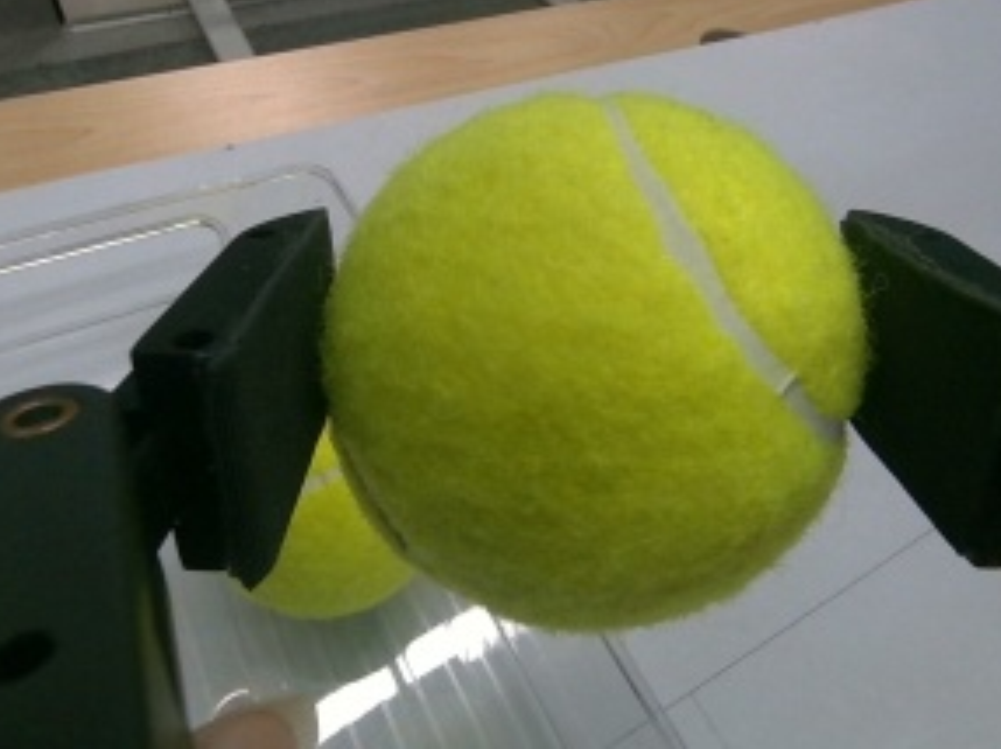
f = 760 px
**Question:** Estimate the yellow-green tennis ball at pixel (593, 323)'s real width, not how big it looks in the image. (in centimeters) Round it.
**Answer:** 7 centimeters

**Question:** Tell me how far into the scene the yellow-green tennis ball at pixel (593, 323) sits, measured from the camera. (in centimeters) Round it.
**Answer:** 8 centimeters

